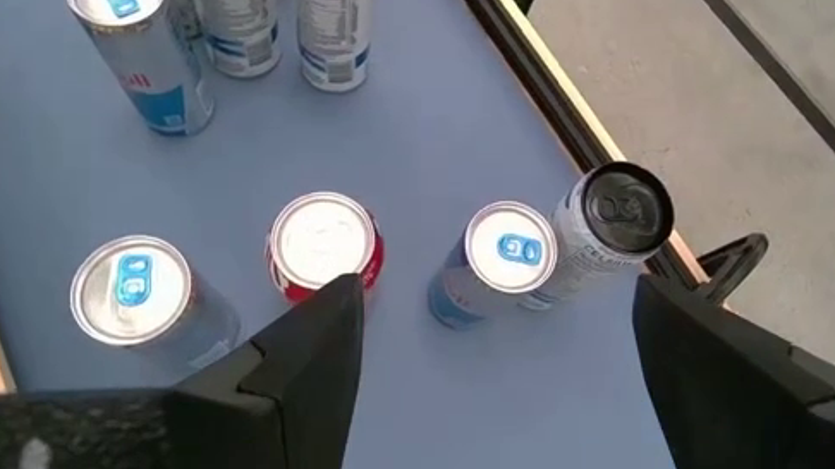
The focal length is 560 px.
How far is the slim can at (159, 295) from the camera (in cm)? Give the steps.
Actual size ≈ 4.8 cm
Opposite edges: (144, 349), (173, 248)
Apparent size = √((173 − 144)² + (349 − 248)²) = 105 px
Distance from the camera = focal length × actual size / apparent size = 560 × 4.8 / 105 = 25.6 cm
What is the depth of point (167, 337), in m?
0.264
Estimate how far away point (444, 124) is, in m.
0.476
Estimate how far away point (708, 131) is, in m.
1.538
